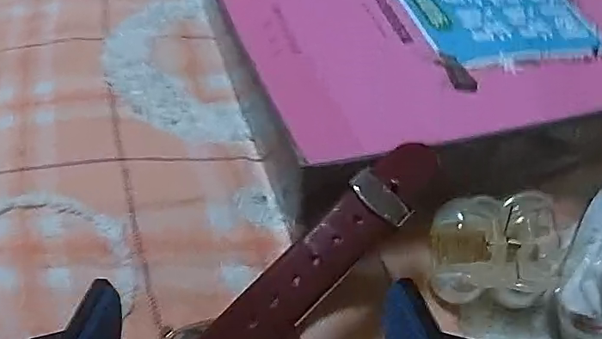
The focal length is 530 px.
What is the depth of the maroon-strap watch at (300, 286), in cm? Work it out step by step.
True span ≈ 1.4 cm
Endpoints: (275, 260), (316, 303)
Apparent span = sqrt((316 - 275)^2 + (303 - 260)^2) = 59 px
Distance from the camera = focal length * true span / apparent span = 530 * 1.4 / 59 = 12.6 cm
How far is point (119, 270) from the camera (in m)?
0.162
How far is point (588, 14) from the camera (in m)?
0.269
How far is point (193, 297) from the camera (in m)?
0.159
